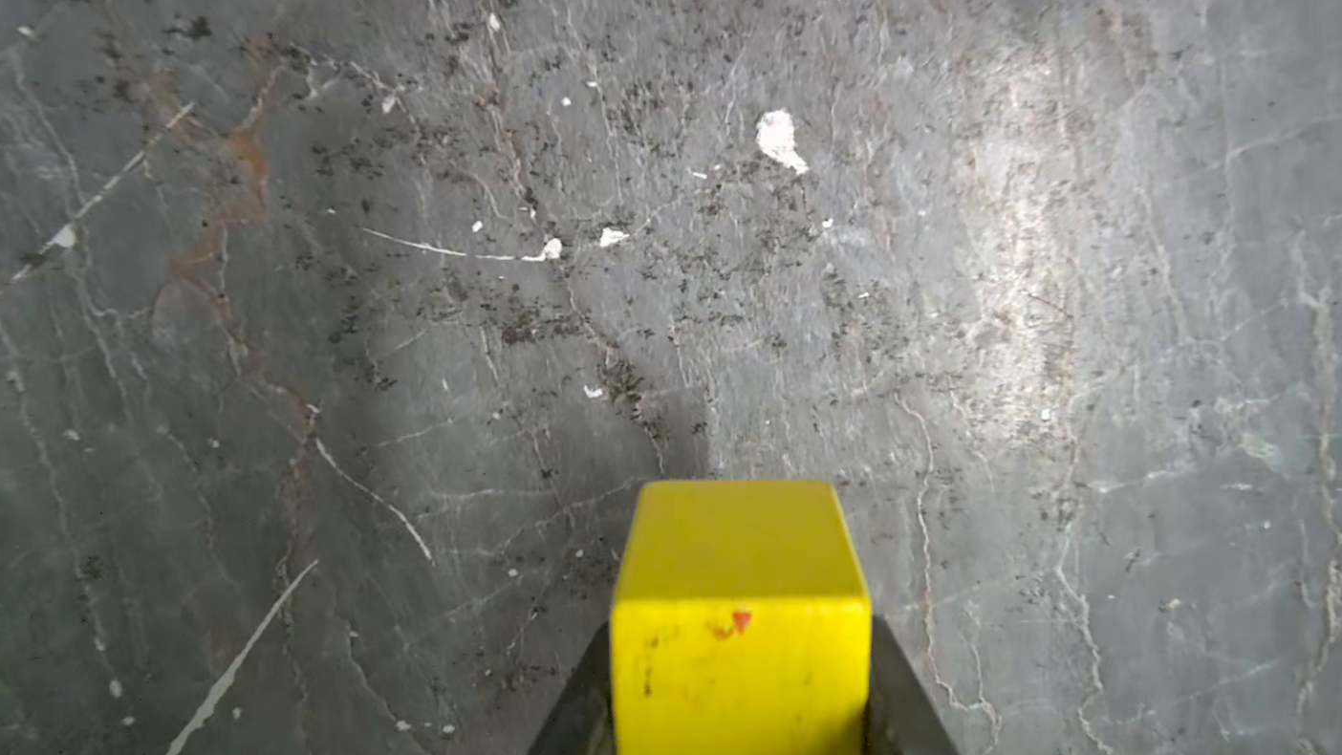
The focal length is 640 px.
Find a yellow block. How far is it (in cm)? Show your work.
Location: (742, 612)
Endpoints: (613, 691), (866, 691)
Size in pixels = 866 − 613 = 253 px
Actual size ≈ 2.8 cm
Distance = focal length × actual size / size in pixels = 640 × 2.8 / 253 = 7.1 cm
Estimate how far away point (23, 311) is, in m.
0.12
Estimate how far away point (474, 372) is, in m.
0.13
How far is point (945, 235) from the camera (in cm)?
13.1
